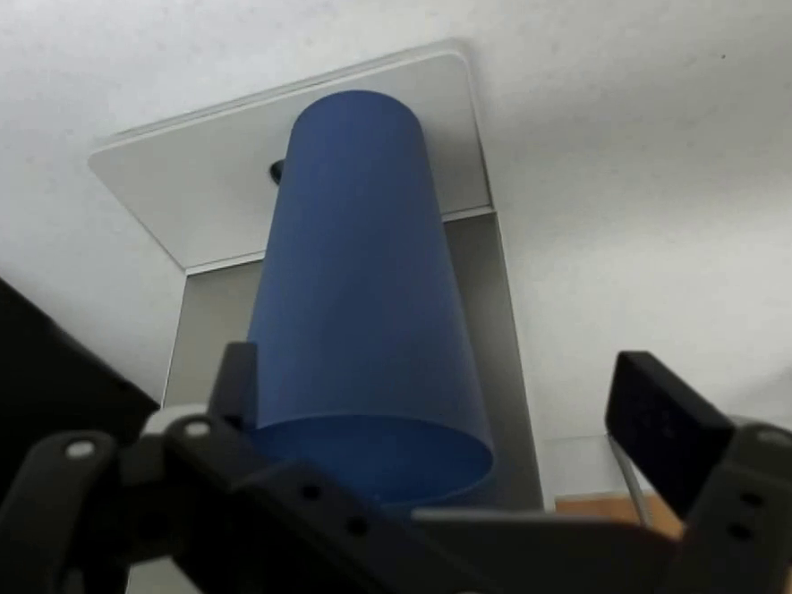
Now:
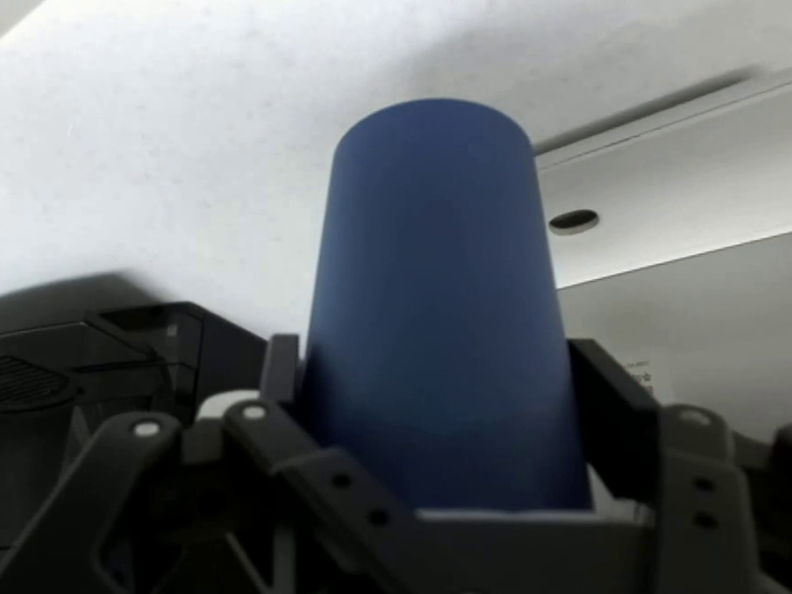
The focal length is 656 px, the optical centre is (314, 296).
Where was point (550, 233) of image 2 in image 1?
[274, 181]
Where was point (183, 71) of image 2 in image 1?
out of view
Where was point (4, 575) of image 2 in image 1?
on the gripper
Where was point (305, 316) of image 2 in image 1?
[63, 268]
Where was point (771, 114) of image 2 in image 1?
[428, 77]
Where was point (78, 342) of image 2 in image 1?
out of view
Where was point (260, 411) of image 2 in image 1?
on the gripper
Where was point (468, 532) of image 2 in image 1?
on the gripper
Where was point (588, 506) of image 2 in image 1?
moved
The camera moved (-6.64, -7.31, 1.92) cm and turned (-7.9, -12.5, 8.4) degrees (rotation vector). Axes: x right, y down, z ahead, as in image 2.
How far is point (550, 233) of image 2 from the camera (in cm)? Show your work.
Match in image 1: (274, 181)
Lens distortion: small
Without the rotation = (274, 181) rotated by (7.9, 12.5, -8.4) degrees = (395, 80)
Disparity in x = 395 − 550 = -155 px
Pixels from centre = 395 − 314 = 81 px
Depth = (focal length × move right − pixels from centre × move ahead) ÷ disparity = (656 × (-6.64) − 81 × 1.92) ÷ (-155) = (-4355.84 − 155.52) ÷ (-155) = -4511.36 ÷ (-155) = 29.1 cm
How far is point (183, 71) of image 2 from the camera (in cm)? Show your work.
Match in image 1: out of view, so can't triangulate
Estimated depth ≈ 23.7 cm
